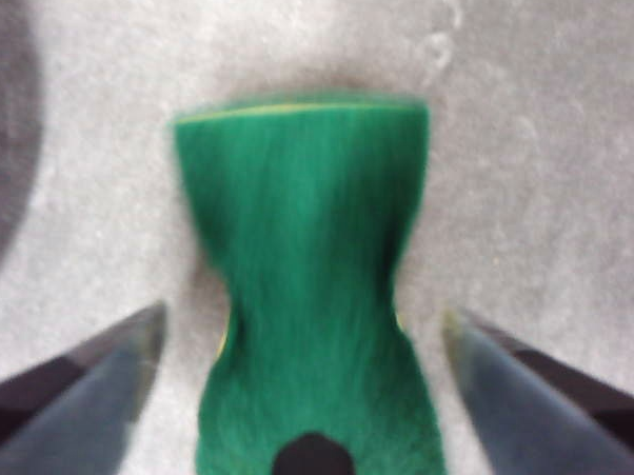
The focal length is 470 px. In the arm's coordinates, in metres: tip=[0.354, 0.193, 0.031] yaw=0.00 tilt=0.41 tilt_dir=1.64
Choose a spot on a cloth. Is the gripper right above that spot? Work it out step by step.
Cloth: at (308, 305)
Where the gripper would land: (304, 312)
Offset right in the image ≈ 0.001 m
Offset up in the image ≈ 0.004 m
Image right, in the arm's axes = (cos(yaw), sin(yaw)) = (cos(0.00), sin(0.00)) = (1.000, 0.000)
Image up, in the arm's axes = (-sin(yaw), cos(yaw)) = (0.000, 1.000)
Move = offset right · image right + offset up · image up = 0.001 · (1.000, 0.000) + 0.004 · (0.000, 1.000) = (0.001, 0.004) m
New position = tip + move = (0.354, 0.193) + (0.001, 0.004) = (0.355, 0.197) m
Distance to move = √(0.001² + 0.004²) = 0.004 m
Lined up (within 0.02 m)? 0.004 < 0.02, so yes
